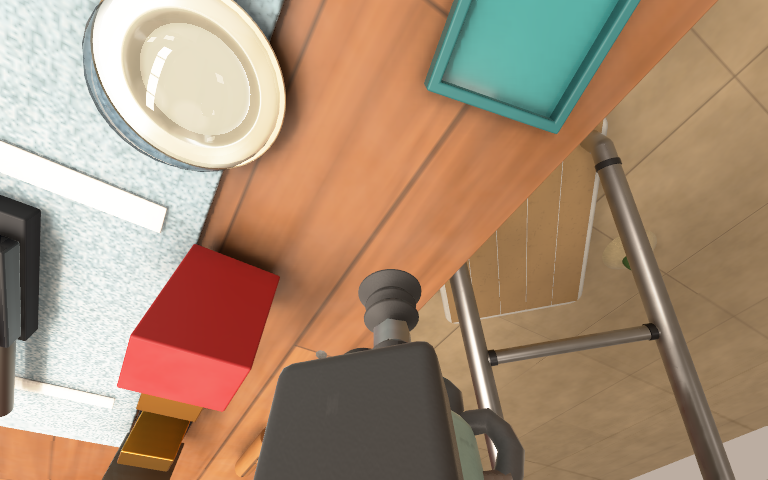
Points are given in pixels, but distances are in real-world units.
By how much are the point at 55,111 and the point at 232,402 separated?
1.363 feet

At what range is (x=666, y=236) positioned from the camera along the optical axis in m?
1.29

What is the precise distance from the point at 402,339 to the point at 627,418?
2.81m

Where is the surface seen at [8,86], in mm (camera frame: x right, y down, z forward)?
(-257, -105, 231)

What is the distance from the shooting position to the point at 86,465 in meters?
0.60

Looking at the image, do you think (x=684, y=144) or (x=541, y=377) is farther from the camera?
(x=541, y=377)

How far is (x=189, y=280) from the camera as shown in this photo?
26.9 cm

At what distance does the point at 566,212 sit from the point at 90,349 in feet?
3.73

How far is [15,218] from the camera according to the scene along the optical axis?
0.894ft

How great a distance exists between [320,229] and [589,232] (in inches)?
41.82

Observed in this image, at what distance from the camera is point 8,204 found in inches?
10.86

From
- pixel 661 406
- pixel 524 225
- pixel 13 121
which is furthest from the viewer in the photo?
pixel 661 406

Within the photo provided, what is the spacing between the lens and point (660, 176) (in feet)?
3.74

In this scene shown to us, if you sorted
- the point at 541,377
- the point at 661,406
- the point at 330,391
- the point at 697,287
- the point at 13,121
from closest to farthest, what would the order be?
the point at 330,391 → the point at 13,121 → the point at 697,287 → the point at 541,377 → the point at 661,406

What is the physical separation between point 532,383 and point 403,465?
7.065 feet

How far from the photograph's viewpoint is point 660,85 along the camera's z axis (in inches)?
38.03

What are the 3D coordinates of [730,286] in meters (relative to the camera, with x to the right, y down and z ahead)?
(1.503, 0.202, 1.469)

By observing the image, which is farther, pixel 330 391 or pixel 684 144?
pixel 684 144

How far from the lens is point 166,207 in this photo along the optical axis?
0.29m

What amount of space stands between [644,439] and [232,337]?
3.15m

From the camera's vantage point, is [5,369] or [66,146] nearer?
[66,146]

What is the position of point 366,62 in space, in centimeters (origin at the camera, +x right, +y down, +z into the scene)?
(-1.2, -12.4, 23.6)

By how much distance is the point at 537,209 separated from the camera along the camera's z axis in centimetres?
103.5
